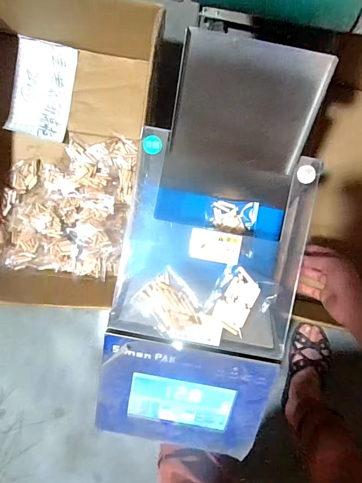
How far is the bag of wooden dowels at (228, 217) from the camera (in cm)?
55.8
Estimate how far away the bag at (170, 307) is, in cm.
45.4
